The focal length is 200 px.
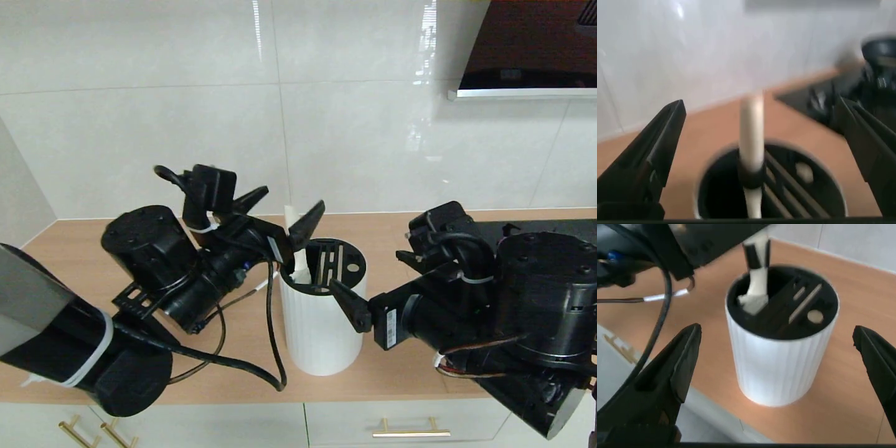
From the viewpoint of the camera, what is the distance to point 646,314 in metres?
0.591

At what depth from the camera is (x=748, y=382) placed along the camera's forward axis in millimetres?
337

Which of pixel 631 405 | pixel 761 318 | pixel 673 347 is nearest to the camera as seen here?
pixel 631 405

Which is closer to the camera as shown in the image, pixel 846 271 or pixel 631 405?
pixel 631 405

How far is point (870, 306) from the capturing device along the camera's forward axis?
1.718 feet

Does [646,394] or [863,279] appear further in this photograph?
[863,279]

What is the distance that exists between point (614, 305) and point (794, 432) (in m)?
0.608

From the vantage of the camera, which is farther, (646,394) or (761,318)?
(761,318)

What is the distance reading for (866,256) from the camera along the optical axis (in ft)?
2.034

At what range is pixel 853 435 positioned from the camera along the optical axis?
1.113 feet

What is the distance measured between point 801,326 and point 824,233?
0.564 m

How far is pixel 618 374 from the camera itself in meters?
1.142

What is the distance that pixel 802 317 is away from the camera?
0.799 feet

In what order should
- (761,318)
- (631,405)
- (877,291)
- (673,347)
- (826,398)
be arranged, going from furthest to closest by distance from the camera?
(877,291) > (826,398) > (761,318) > (673,347) > (631,405)

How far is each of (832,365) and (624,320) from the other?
1.827 feet

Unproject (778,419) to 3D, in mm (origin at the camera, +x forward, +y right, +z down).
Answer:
(372, 59, 155)

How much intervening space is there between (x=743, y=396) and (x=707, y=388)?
0.080 meters

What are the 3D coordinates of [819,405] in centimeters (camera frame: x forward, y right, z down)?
(37.7, 13.9, 13.4)

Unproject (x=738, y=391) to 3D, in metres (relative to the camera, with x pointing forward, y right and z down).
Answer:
(0.415, -0.015, 0.112)

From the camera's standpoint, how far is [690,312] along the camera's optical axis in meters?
0.578

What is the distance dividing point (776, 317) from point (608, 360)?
110.2 centimetres

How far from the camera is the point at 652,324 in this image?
0.563m

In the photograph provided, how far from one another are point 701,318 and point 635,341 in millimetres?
170
